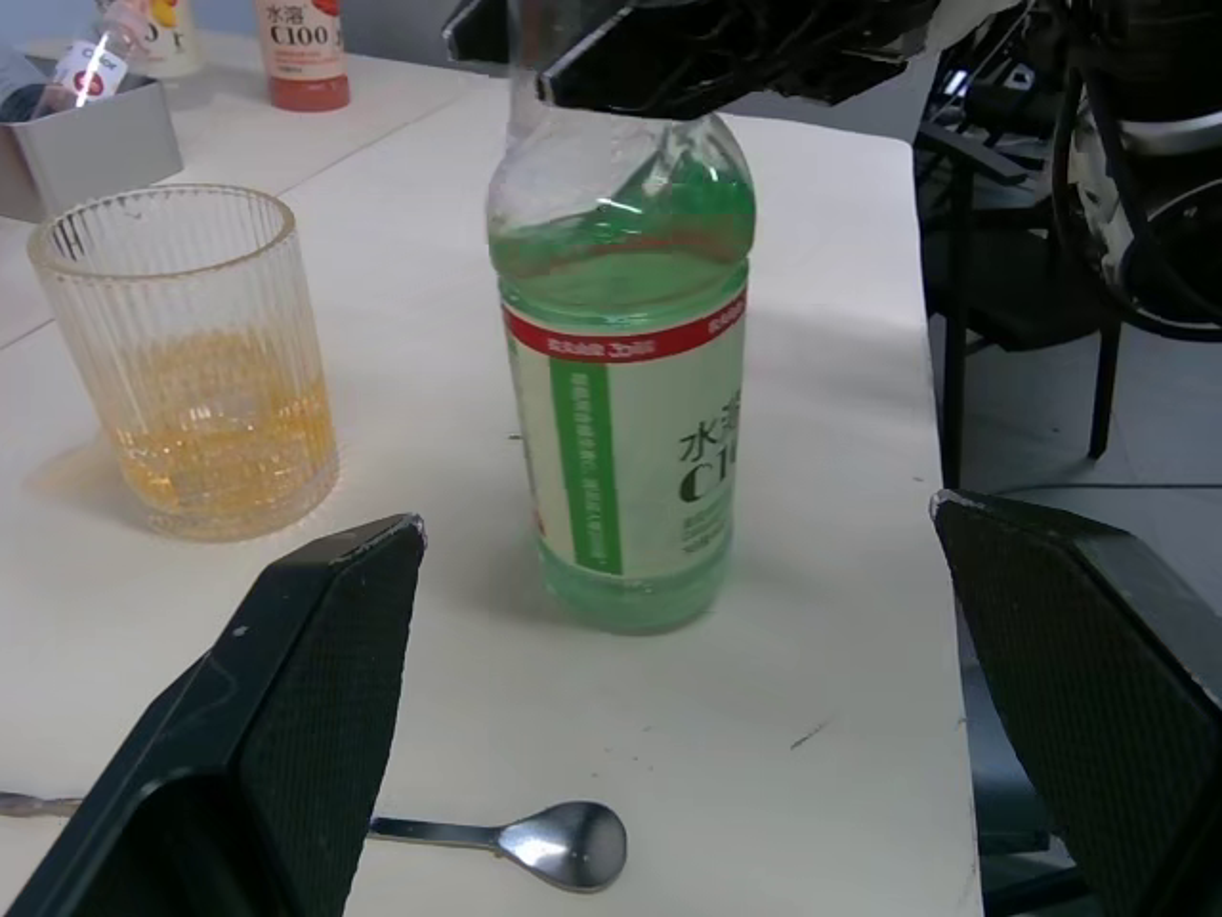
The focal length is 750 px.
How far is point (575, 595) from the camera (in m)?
0.216
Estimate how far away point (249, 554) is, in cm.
24.2
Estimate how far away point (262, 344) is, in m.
0.215
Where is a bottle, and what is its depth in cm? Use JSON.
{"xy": [298, 33], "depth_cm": 54.6}
